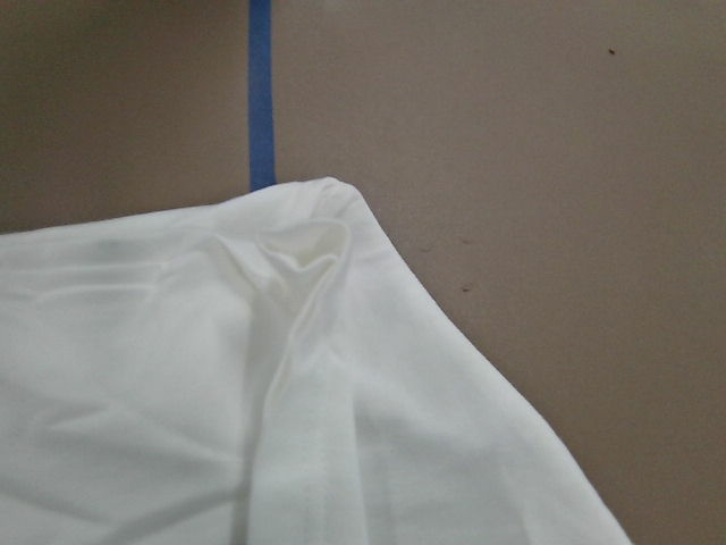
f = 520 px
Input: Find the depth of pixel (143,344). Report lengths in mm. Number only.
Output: 167
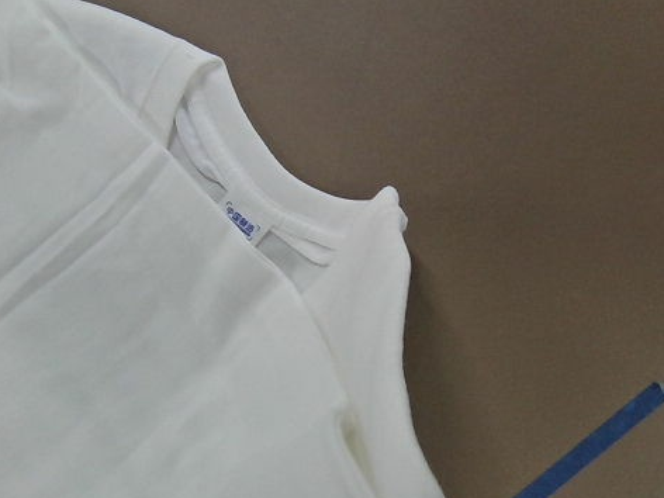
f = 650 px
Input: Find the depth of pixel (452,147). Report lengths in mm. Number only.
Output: 334
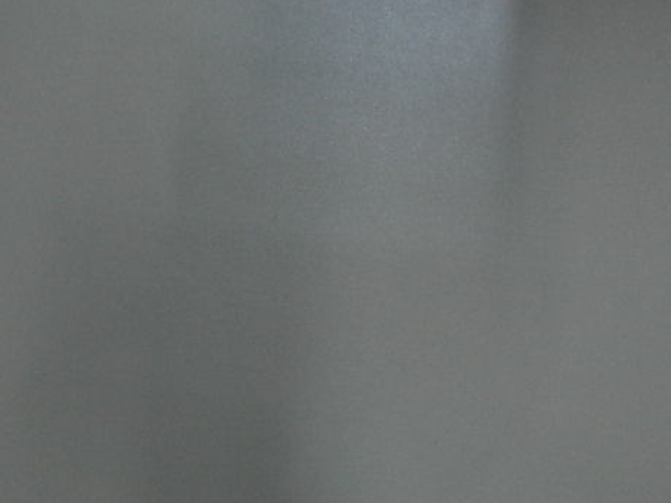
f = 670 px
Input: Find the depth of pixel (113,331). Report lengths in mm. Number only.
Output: 318
